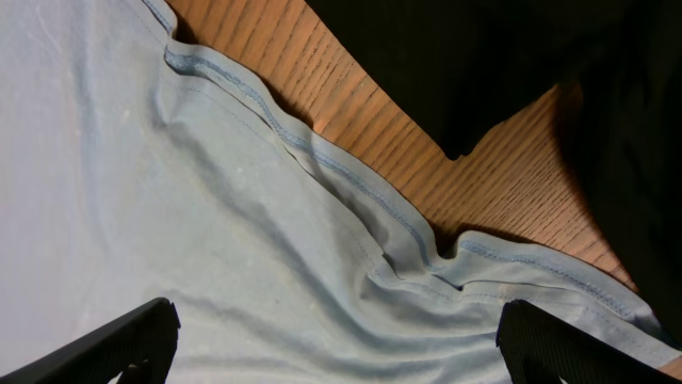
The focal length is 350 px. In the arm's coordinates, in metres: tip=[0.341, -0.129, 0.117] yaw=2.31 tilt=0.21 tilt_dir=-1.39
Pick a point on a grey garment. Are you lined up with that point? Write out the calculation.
Grey garment: pixel (181, 197)
Going straight down, the gripper lands at: (374, 185)
Gap right in the image ≈ -0.134 m
Gap up in the image ≈ -0.018 m
Image right, in the arm's axes = (cos(yaw), sin(yaw)) = (cos(2.31), sin(2.31)) = (-0.674, 0.739)
Image up, in the arm's axes = (-sin(yaw), cos(yaw)) = (-0.739, -0.674)
Move = gap right · image right + gap up · image up = -0.134 · (-0.674, 0.739) + (-0.018) · (-0.739, -0.674) = (0.104, -0.087) m
New position = tip + move = (0.341, -0.129) + (0.104, -0.087) = (0.445, -0.216) m
Length of the move = √(0.104² + (-0.087)²) = 0.136 m
Lined up (within 0.02 m)? 0.136 ≥ 0.02, so no
